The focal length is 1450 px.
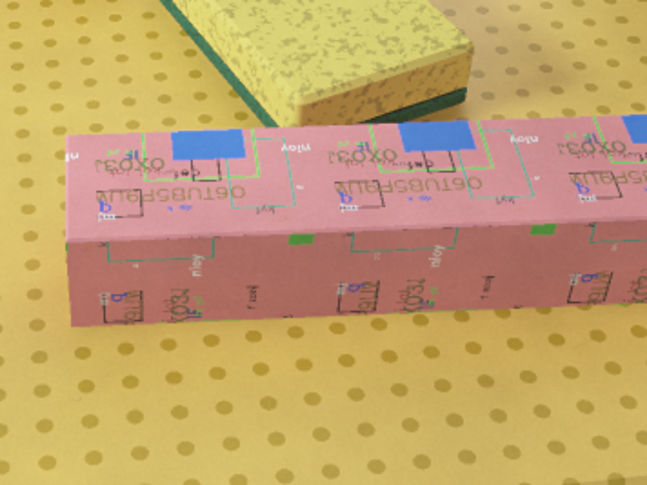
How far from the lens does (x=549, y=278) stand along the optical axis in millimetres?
422

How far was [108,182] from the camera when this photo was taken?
1.326ft

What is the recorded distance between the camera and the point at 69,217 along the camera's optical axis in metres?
0.393

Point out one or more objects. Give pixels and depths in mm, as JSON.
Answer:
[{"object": "box", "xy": [382, 218], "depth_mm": 402}, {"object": "sponge", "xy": [309, 20], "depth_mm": 483}]

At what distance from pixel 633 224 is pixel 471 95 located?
0.349 ft

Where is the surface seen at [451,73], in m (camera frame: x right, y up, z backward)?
(0.042, 0.056, -0.482)

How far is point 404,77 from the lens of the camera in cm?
47.1

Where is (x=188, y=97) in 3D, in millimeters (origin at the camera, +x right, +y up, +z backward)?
(-46, 49, -490)

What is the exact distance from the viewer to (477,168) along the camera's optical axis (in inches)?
16.51

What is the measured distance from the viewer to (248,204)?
402 millimetres

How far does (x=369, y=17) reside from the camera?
0.486 meters

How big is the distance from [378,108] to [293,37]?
0.037 meters

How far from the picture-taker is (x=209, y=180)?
40.8 cm
